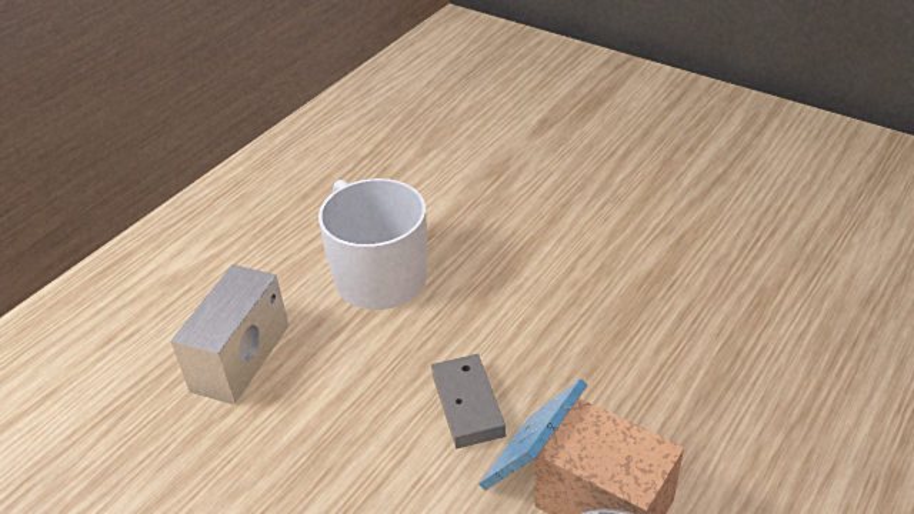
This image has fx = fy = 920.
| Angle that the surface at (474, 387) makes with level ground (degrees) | 0 |
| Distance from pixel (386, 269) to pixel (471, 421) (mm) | 140 |
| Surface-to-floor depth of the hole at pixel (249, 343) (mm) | 5 |
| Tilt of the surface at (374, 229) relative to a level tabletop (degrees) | 86 |
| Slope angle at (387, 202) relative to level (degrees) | 89 |
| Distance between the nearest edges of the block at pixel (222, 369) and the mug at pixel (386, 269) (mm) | 45 |
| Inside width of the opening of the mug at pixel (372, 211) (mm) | 77 |
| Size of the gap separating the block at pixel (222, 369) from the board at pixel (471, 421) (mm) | 125 |
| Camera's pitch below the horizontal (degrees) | 42 |
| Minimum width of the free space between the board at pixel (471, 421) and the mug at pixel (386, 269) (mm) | 77 |
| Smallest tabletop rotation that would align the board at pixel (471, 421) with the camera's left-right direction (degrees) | 75 |
